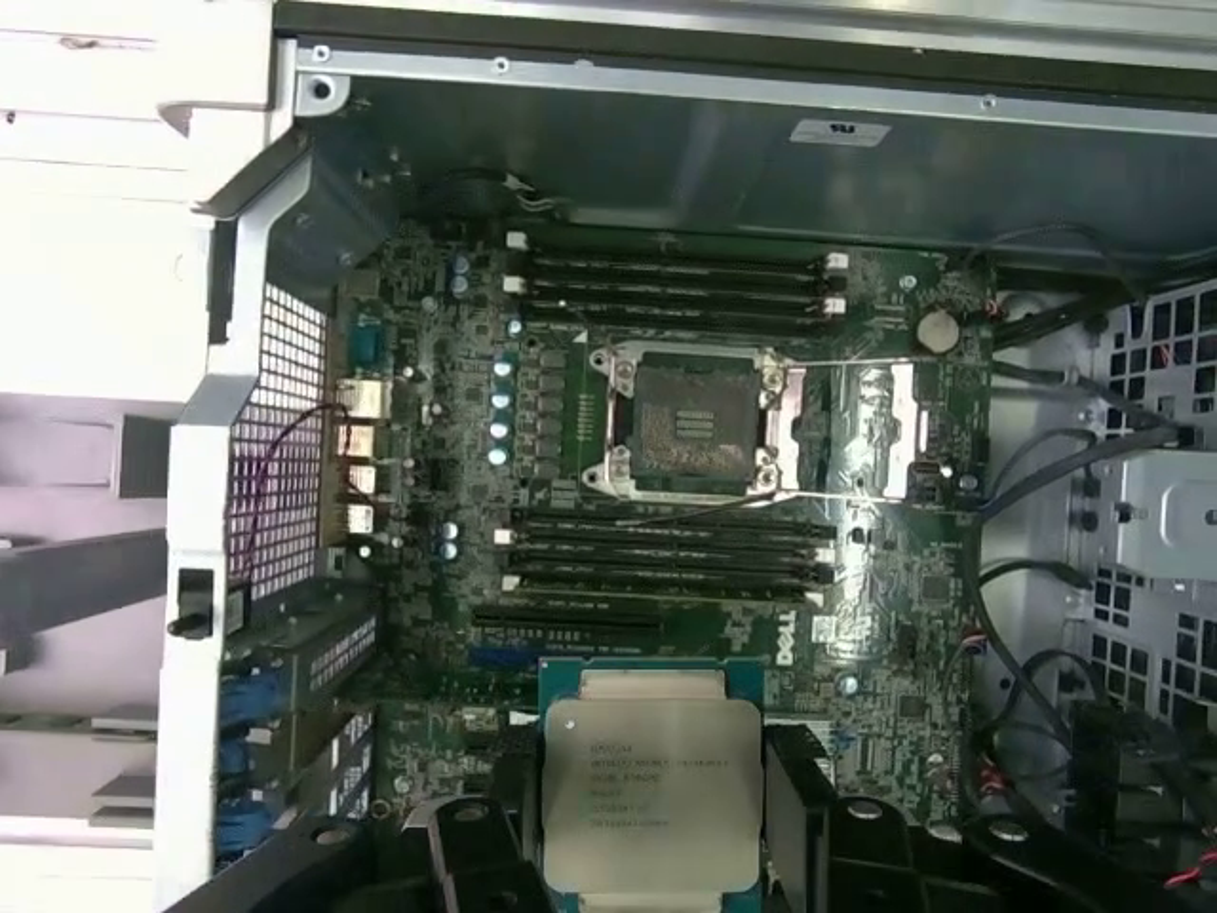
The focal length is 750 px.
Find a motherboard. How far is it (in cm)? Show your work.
Position in the image: (618, 442)
Edges: (340, 514), (963, 533)
Apparent size = √((963 - 340)² + (533 - 514)²) = 623 px
Actual size ≈ 29.7 cm
Depth = focal length · actual size / apparent size = 750 · 29.7 / 623 = 35.8 cm
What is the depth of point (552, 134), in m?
0.26
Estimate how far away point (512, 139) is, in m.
0.27
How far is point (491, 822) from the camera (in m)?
0.10
